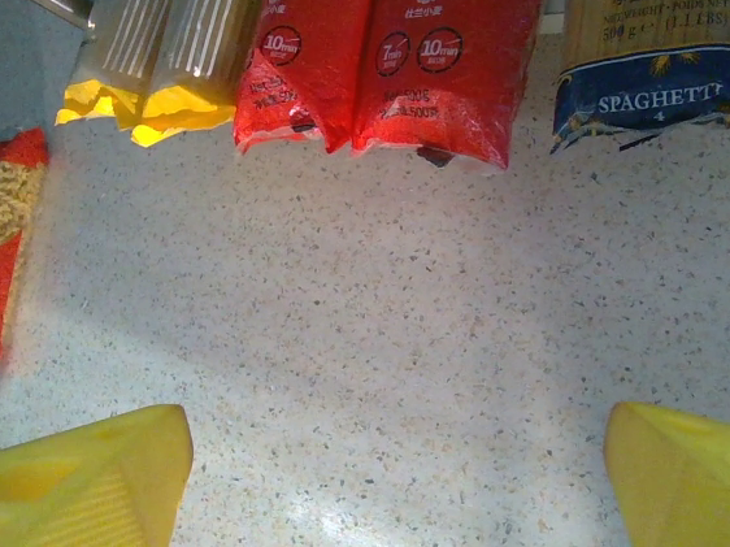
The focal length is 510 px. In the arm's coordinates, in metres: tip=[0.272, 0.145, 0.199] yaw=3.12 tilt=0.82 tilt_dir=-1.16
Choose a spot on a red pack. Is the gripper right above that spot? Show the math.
Red pack: at (452, 43)
Where the gripper would land: (546, 396)
Gap right in the image ≈ -0.011 m
Gap up in the image ≈ 0.145 m
Image right, in the arm's axes = (cos(yaw), sin(yaw)) = (cos(3.12), sin(3.12)) = (-1.000, 0.022)
Image up, in the arm's axes = (-sin(yaw), cos(yaw)) = (-0.022, -1.000)
Move = gap right * image right + gap up * image up = -0.011 * (-1.000, 0.022) + 0.145 * (-0.022, -1.000) = (0.008, -0.145) m
Goal = tip + move = (0.272, 0.145) + (0.008, -0.145) = (0.280, 0.000) m
Length of the move = sqrt(0.008^2 + (-0.145)^2) = 0.145 m
Lined up (within 0.02 m)? 0.145 >= 0.02, so no
